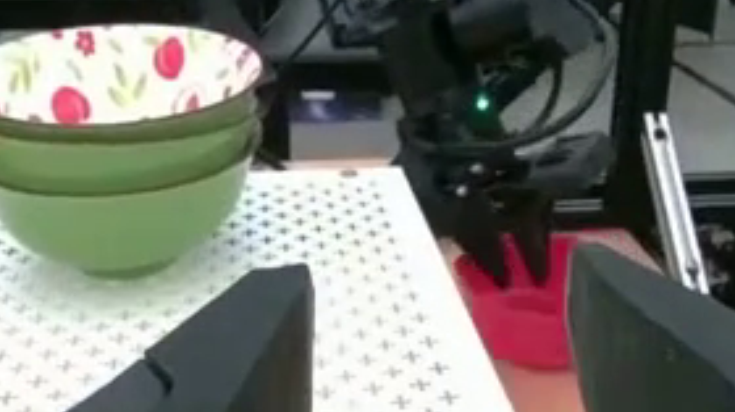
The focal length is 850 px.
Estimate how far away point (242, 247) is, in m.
0.373
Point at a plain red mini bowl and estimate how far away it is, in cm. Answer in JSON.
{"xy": [518, 313], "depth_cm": 56.5}
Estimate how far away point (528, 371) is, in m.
0.545
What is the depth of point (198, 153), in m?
0.318
